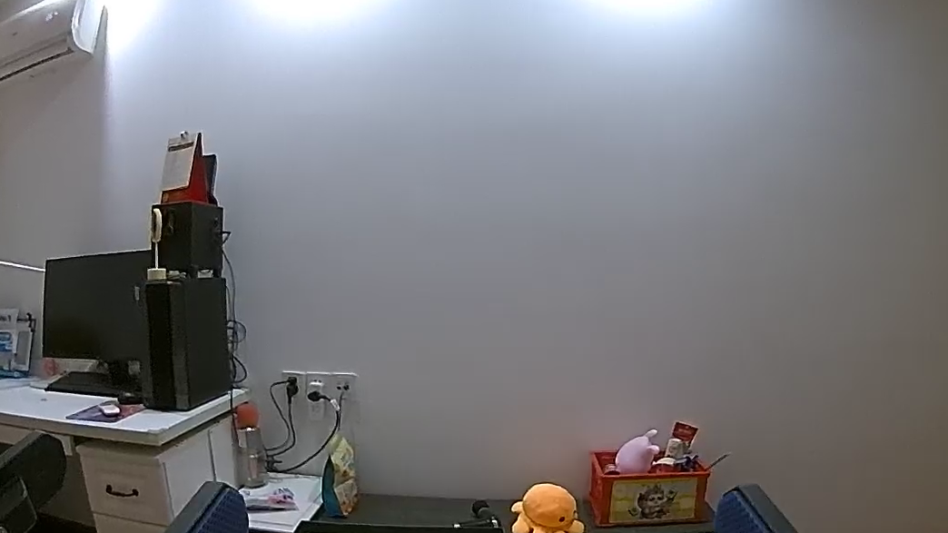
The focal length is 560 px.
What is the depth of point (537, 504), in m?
1.402
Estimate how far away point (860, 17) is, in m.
1.494
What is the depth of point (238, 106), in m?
1.641
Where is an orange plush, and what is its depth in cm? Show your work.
Location: (546, 508)
Endpoints: (517, 515), (576, 515)
Apparent size = 576 − 517 = 59 px
True size ≈ 15.6 cm
Depth = focal length × true size ÷ apparent size = 560 × 15.6 ÷ 59 = 148.1 cm
